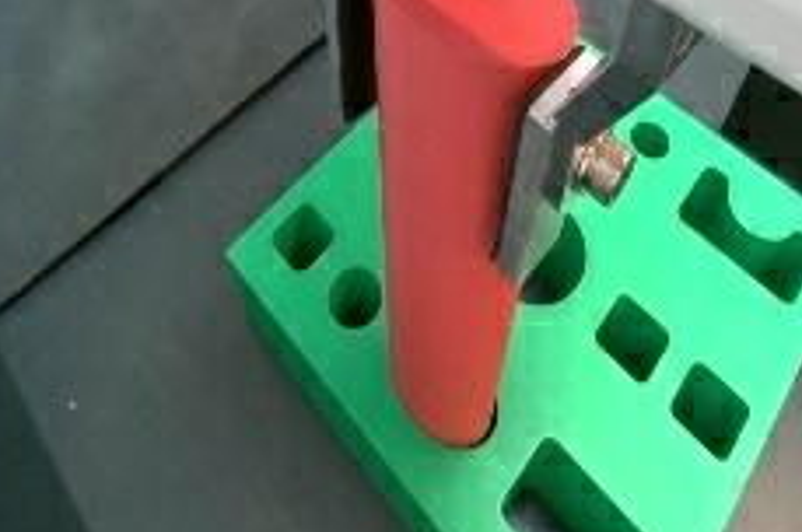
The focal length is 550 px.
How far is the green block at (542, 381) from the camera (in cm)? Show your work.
True size: about 24.2 cm
Opposite edges: (390, 500), (791, 189)
Size in the image = sqrt((791 - 390)^2 + (500 - 189)^2) = 507 px
Distance from the camera = focal length * true size / size in the image = 550 * 24.2 / 507 = 26.3 cm
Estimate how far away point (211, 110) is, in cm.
37.6
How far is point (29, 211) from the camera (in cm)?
32.4
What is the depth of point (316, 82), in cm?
40.4
